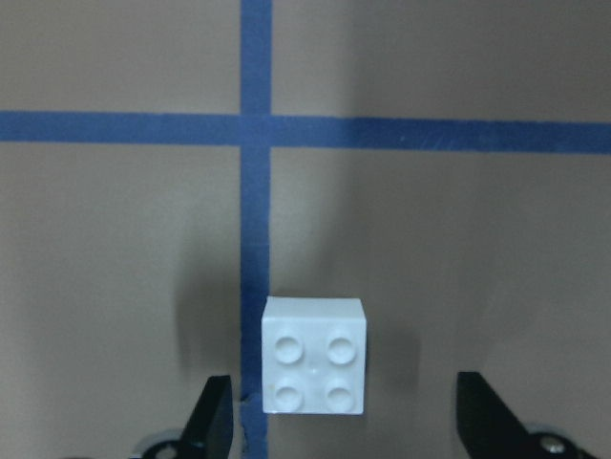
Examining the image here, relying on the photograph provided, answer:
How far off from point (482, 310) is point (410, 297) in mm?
26

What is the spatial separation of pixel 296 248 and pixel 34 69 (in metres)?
0.105

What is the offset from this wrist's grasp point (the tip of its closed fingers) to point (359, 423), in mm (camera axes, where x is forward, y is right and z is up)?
(4, 7, -14)

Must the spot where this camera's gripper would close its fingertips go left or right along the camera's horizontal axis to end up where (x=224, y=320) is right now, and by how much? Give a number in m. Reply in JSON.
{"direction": "left", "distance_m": 0.042}

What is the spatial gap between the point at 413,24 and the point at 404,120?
3.0 centimetres

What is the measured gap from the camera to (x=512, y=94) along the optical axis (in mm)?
143

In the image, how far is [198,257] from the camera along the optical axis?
15.5cm

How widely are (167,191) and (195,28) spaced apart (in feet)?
0.176

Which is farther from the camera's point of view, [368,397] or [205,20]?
[368,397]

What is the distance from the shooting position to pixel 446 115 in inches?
5.70

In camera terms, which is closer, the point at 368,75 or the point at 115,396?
the point at 368,75

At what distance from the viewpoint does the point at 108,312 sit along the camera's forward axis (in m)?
0.159

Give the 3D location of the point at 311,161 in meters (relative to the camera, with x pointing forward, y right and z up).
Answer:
(0.148, 0.001, 0.023)

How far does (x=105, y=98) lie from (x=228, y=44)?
0.147ft

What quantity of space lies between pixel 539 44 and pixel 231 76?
0.099 m

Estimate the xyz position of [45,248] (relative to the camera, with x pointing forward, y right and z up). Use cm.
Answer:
(15.6, -9.2, -0.6)

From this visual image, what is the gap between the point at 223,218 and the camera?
0.499 feet

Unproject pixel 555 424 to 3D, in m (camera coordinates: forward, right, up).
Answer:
(0.162, 0.091, -0.071)

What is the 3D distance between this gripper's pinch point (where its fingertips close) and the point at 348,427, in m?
0.016

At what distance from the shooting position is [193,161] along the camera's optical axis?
0.489 feet

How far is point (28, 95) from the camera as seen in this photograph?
0.483ft

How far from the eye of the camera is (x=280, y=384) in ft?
0.461

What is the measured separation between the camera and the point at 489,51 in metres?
0.141
